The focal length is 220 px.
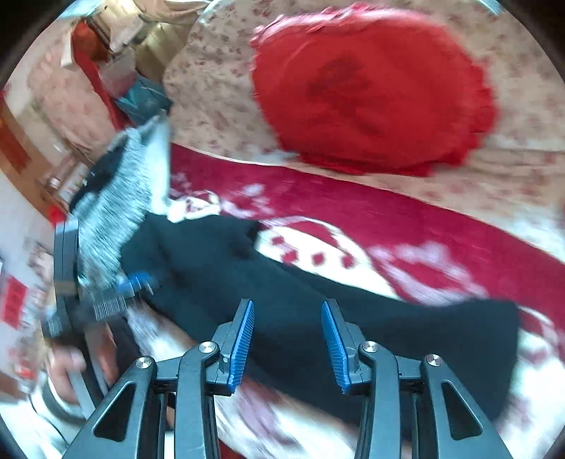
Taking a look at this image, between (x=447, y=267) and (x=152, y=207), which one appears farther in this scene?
(x=152, y=207)

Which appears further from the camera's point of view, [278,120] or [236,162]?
[236,162]

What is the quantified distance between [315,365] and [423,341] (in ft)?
0.30

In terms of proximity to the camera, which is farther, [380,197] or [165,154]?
[165,154]

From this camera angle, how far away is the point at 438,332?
5.28 inches

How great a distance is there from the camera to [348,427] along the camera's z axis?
0.435 feet

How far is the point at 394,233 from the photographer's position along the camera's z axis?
0.696ft

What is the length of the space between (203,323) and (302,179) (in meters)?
0.24

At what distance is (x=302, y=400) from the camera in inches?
6.13

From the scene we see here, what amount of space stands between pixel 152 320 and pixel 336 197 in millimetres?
318

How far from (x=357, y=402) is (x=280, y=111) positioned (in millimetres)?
412

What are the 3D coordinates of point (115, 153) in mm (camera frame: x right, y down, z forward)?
(-438, -252, 397)

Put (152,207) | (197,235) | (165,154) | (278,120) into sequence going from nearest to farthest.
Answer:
(197,235) → (278,120) → (152,207) → (165,154)

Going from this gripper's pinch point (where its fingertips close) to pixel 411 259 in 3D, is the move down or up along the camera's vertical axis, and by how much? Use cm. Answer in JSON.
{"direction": "up", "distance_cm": 2.8}

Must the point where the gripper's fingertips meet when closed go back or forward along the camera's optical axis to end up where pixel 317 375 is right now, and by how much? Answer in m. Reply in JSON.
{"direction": "forward", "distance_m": 0.026}

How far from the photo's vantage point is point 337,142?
31.2cm

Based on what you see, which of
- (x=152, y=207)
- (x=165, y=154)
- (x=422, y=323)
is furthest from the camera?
(x=165, y=154)

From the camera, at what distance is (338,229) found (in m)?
0.24

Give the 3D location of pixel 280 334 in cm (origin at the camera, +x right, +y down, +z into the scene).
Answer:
(-0.3, 7.2, 17.7)

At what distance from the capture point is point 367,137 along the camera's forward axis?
0.28 meters

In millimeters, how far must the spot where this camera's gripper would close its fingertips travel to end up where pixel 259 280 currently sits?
89

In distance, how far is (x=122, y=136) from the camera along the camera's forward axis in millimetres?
446

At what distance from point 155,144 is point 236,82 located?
0.27 metres

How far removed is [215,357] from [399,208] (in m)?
0.24

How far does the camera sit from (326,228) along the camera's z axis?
0.802ft

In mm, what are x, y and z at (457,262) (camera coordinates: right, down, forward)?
(172, 12, 165)

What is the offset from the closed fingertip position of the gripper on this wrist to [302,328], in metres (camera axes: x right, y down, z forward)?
(0.014, 0.029, 0.045)
